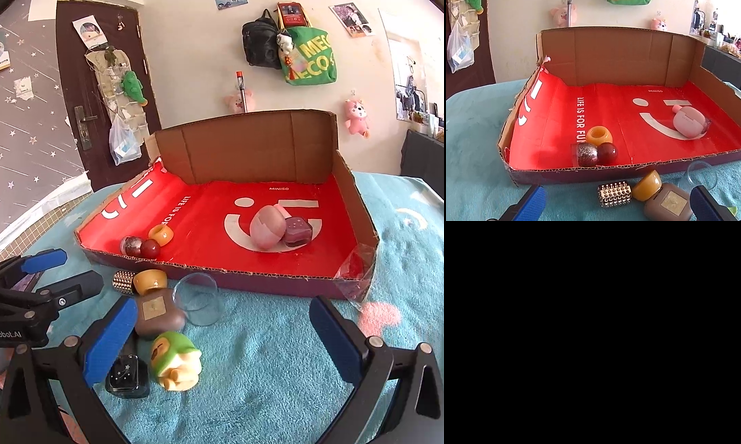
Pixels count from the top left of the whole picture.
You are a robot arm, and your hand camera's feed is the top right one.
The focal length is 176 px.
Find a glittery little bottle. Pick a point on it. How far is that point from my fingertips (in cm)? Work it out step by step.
Where the fingertips would meet: at (616, 182), depth ≈ 13.1 cm
Glittery little bottle: at (587, 155), depth ≈ 19.4 cm
Forward = object depth - fingertip depth = 19.4 - 13.1 = 6.3 cm
Right of the fingertips ≈ -3.3 cm
Down from the fingertips ≈ -1.4 cm
Straight-line distance = √(forward² + right² + down²) = √(6.3² + (-3.3)² + (-1.4)²) = 7.2 cm
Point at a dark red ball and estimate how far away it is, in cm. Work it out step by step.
Location: (607, 153)
Edge pixels: (597, 154), (617, 153)
Span in the image = √((617 - 597)² + (154 - 153)²) = 20 px
True span ≈ 2.3 cm
Distance from the camera = focal length × true span / span in the image = 176 × 2.3 / 20 = 20.2 cm
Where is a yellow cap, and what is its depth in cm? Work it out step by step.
Location: (647, 186)
Edge pixels: (635, 198), (659, 175)
Span in the image = √((659 - 635)² + (198 - 175)²) = 33 px
True span ≈ 3.4 cm
Distance from the camera = focal length × true span / span in the image = 176 × 3.4 / 33 = 18.1 cm
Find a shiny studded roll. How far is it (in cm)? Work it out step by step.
Location: (616, 193)
Edge pixels: (598, 196), (631, 191)
Span in the image = √((631 - 598)² + (196 - 191)²) = 33 px
True span ≈ 3.3 cm
Distance from the camera = focal length × true span / span in the image = 176 × 3.3 / 33 = 17.6 cm
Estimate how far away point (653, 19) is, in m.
1.164
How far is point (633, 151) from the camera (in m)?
0.235
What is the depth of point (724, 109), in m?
0.298
